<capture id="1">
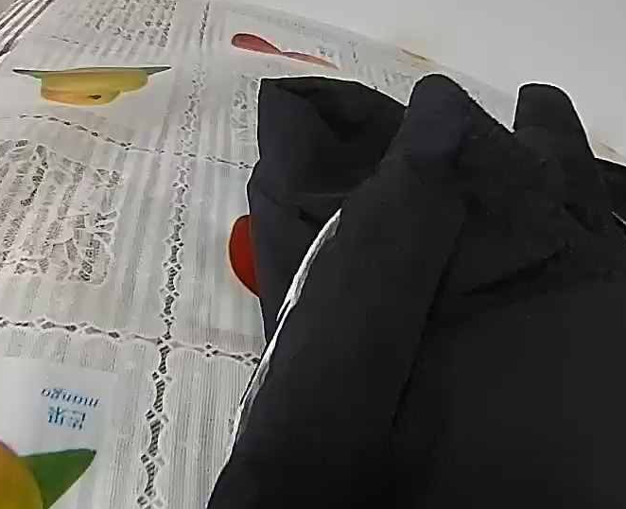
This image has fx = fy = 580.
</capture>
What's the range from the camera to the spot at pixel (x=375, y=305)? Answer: 14.6 cm
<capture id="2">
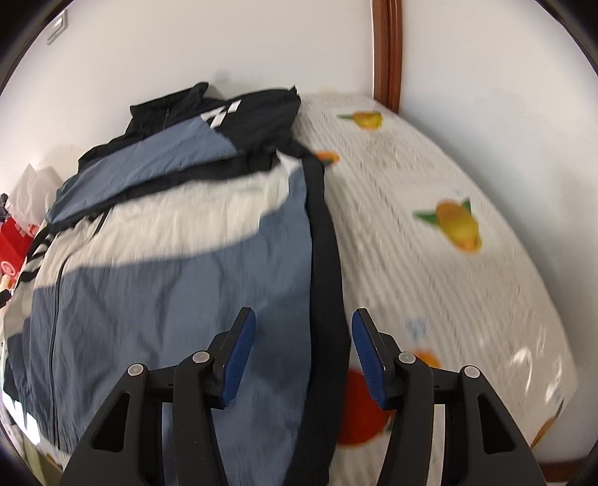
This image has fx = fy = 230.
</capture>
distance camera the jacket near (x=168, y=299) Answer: 14.6 cm
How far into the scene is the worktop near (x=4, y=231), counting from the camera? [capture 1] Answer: 19.3 cm
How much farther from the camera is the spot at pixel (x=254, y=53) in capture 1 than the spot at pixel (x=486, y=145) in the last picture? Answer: 15.2 cm
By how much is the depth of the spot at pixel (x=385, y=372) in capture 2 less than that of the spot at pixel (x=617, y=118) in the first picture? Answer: 51.0 cm
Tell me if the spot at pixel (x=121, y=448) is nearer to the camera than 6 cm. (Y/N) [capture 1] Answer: N
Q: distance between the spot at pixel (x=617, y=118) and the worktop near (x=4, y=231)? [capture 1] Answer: 61.4 cm
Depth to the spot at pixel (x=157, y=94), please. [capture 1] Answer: 30.3 cm
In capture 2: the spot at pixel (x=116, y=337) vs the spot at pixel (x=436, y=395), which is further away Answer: the spot at pixel (x=116, y=337)
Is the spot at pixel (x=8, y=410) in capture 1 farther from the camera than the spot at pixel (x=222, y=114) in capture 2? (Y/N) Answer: N
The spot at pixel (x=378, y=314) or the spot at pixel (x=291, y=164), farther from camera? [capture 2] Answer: the spot at pixel (x=291, y=164)
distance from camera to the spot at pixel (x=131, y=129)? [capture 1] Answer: 27.0 cm
